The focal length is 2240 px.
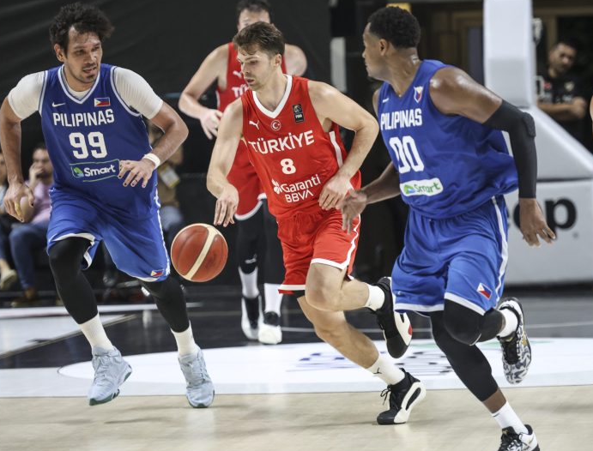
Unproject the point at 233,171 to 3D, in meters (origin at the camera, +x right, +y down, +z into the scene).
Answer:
(-0.40, -0.35, 14.28)

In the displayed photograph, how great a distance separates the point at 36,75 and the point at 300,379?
2.19 metres

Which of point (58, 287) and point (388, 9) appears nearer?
point (388, 9)

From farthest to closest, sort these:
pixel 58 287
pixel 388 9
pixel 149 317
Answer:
pixel 149 317 → pixel 58 287 → pixel 388 9

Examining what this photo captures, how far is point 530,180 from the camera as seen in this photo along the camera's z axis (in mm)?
7749

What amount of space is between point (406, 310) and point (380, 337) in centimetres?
601

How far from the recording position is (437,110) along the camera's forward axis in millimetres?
8242

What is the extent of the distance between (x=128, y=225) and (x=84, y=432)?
1.36 metres

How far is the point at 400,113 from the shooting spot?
27.6 ft

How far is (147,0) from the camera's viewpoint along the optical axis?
2164 cm

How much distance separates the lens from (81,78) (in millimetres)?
10166

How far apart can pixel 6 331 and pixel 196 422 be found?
7664 mm

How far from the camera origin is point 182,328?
10.6m

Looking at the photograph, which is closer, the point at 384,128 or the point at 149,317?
the point at 384,128

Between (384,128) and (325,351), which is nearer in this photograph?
(384,128)

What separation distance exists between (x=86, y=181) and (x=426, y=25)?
639 inches

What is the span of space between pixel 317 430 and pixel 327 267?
0.91 m

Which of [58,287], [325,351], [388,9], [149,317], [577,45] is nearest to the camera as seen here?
[388,9]

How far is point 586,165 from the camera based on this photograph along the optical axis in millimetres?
19561

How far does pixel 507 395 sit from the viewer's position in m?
10.1

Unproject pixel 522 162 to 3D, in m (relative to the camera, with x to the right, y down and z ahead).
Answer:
(0.78, -0.22, 7.80)

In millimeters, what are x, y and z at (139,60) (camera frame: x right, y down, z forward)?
(-1508, -1586, 21535)

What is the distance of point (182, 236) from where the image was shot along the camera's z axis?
10.2 m
